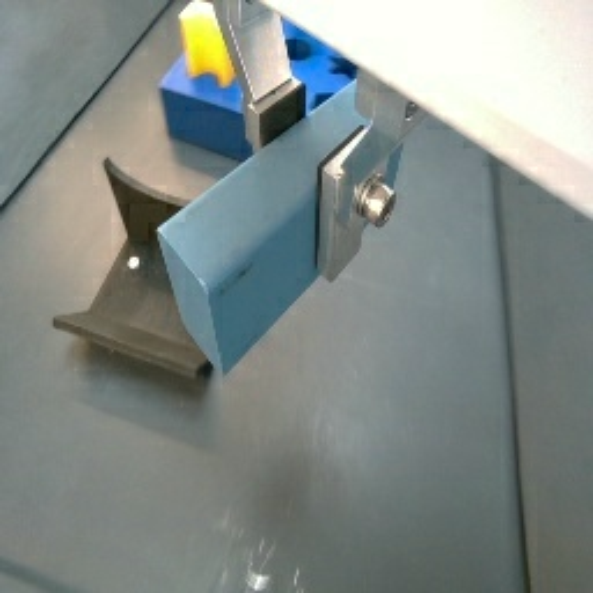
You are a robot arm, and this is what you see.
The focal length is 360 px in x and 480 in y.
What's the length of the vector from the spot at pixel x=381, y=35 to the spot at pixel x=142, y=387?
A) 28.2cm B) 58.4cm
A
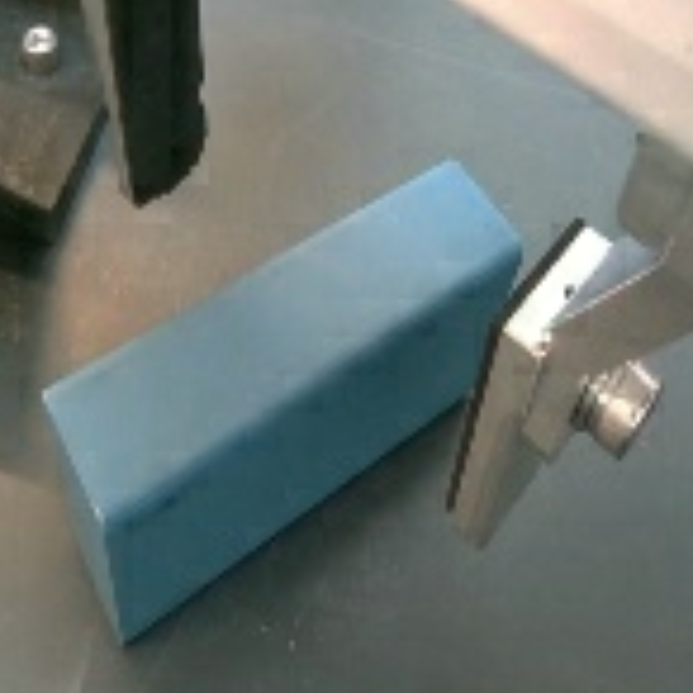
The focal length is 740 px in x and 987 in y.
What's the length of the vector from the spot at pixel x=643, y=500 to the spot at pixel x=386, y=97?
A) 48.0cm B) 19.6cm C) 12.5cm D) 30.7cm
C
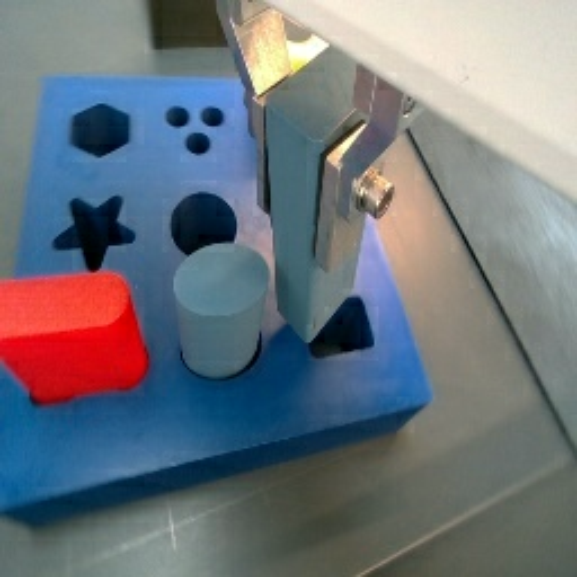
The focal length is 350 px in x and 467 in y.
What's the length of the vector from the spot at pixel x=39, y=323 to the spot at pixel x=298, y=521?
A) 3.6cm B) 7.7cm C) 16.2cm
C
